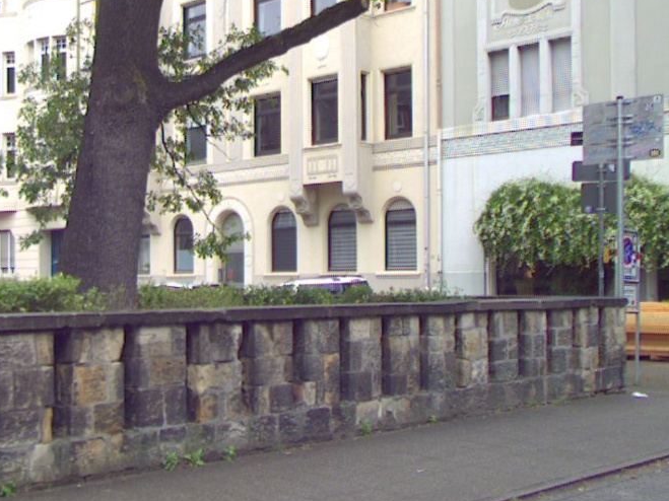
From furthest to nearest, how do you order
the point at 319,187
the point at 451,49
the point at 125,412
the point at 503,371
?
1. the point at 319,187
2. the point at 451,49
3. the point at 503,371
4. the point at 125,412

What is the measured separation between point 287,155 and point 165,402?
25.5m

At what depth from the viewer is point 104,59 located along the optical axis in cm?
1265

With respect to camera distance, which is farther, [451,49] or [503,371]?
[451,49]

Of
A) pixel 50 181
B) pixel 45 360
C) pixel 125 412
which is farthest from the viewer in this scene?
pixel 50 181

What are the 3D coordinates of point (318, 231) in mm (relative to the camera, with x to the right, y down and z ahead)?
(-564, -552, 31506)

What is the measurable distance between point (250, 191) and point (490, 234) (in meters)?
9.42

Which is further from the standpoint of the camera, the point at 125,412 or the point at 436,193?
the point at 436,193

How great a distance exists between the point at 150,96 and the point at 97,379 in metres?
6.73

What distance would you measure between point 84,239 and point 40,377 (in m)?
6.30

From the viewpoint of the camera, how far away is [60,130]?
541 inches

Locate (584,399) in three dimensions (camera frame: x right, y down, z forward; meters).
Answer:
(2.64, 1.56, 11.75)

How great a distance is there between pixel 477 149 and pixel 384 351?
19.6 m

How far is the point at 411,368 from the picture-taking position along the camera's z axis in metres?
9.48

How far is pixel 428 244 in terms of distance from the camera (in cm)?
2895

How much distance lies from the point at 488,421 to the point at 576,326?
2.57m

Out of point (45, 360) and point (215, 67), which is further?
point (215, 67)

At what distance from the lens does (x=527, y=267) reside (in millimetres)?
31961

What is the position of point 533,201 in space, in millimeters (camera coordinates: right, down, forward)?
(4681, -1146, 25905)

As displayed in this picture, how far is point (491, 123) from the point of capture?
27.9 m

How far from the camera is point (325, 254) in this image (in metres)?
31.4

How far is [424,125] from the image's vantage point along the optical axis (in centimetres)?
2925

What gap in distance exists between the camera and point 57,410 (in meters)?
6.56
